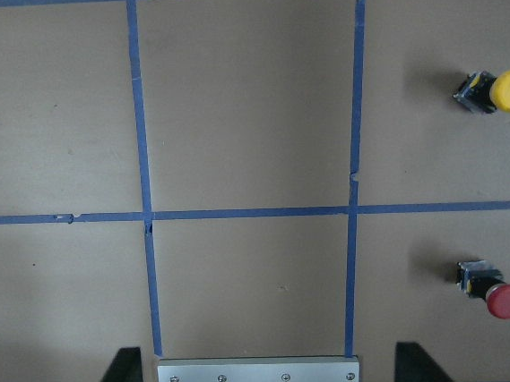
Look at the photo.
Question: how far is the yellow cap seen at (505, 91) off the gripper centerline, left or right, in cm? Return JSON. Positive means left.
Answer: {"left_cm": -23.0}

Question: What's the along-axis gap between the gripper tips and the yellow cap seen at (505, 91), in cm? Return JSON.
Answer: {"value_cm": 22.9}

